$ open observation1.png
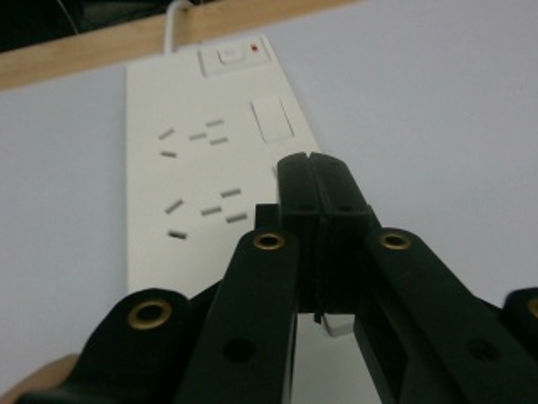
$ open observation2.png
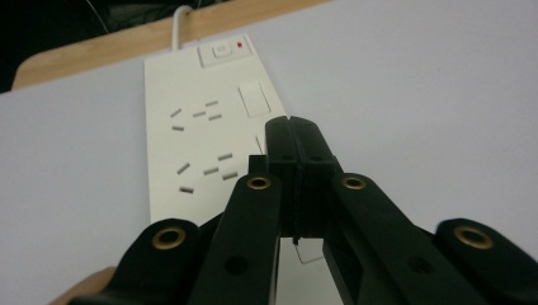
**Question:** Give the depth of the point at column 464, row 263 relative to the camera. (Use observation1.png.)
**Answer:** 14.7 centimeters

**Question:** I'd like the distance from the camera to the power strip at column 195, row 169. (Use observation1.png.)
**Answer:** 16.2 centimeters

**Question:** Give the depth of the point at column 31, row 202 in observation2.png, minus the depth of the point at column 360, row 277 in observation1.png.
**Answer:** 9.3 centimeters

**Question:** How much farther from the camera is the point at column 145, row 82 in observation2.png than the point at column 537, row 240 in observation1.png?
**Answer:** 5.1 centimeters

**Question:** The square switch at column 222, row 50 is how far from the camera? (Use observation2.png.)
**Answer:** 21.4 centimeters

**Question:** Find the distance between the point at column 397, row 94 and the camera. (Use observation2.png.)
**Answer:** 20.3 centimeters

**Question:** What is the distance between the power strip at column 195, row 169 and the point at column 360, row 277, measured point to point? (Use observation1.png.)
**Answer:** 9.9 centimeters

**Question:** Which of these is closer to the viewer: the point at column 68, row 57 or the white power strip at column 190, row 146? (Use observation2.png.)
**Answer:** the white power strip at column 190, row 146

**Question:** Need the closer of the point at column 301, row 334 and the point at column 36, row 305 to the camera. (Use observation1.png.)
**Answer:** the point at column 301, row 334

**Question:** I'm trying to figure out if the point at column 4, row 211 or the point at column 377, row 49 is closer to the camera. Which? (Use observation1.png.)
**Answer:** the point at column 4, row 211

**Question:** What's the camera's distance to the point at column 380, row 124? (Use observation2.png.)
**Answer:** 18.8 centimeters

